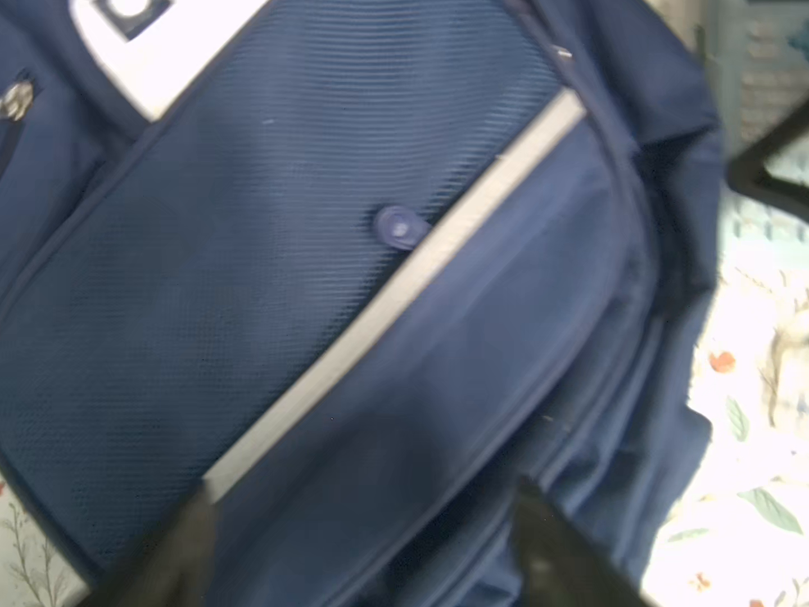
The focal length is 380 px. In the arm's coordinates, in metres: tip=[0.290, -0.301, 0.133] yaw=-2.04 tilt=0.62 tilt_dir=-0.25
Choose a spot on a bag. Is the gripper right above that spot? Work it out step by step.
Bag: at (457, 103)
Where the gripper would land: (368, 463)
Gap right in the picture ~ 0.032 m
Gap up in the picture ~ 0.110 m
Picture right, in the arm's axes = (cos(yaw), sin(yaw)) = (cos(-2.04), sin(-2.04)) = (-0.452, -0.892)
Picture up, in the arm's axes = (-sin(yaw), cos(yaw)) = (0.892, -0.452)
Move = gap right * picture right + gap up * picture up = 0.032 * (-0.452, -0.892) + 0.110 * (0.892, -0.452) = (0.084, -0.078) m
Goal = tip + move = (0.290, -0.301) + (0.084, -0.078) = (0.374, -0.379) m
Distance to move = sqrt(0.084**2 + (-0.078)**2) = 0.115 m
Lined up (within 0.02 m)? 0.115 >= 0.02, so no
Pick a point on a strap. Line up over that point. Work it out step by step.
Strap: at (563, 112)
Where the gripper would land: (368, 463)
Gap right in the picture ~ 0.066 m
Gap up in the picture ~ 0.107 m
Picture right, in the arm's axes = (cos(yaw), sin(yaw)) = (cos(-2.04), sin(-2.04)) = (-0.452, -0.892)
Picture up, in the arm's axes = (-sin(yaw), cos(yaw)) = (0.892, -0.452)
Move = gap right * picture right + gap up * picture up = 0.066 * (-0.452, -0.892) + 0.107 * (0.892, -0.452) = (0.066, -0.107) m
Goal = tip + move = (0.290, -0.301) + (0.066, -0.107) = (0.356, -0.408) m
Distance to move = sqrt(0.066**2 + (-0.107)**2) = 0.126 m
Lined up to begin with (within 0.02 m)? 0.126 >= 0.02, so no
